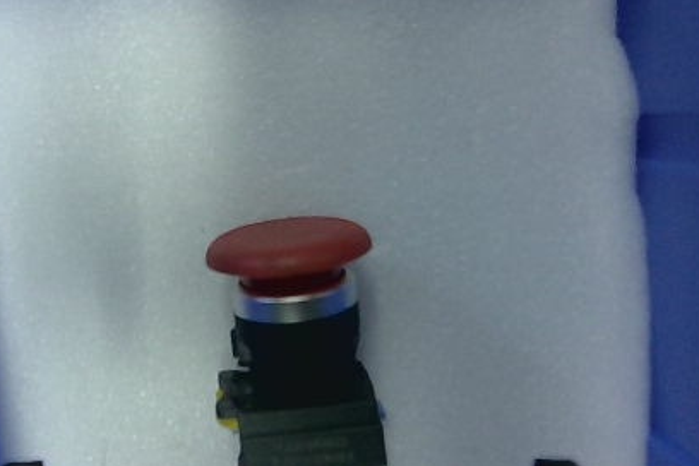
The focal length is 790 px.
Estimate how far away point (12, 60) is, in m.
0.201
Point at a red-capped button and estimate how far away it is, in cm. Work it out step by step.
Position in the image: (295, 256)
Opposite edges: (211, 267), (370, 245)
Size in the image = √((370 - 211)² + (267 - 245)²) = 161 px
Actual size ≈ 3.6 cm
Distance from the camera = focal length · actual size / size in the image = 790 · 3.6 / 161 = 17.7 cm
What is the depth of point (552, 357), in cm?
20.5
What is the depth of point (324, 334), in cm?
17.7
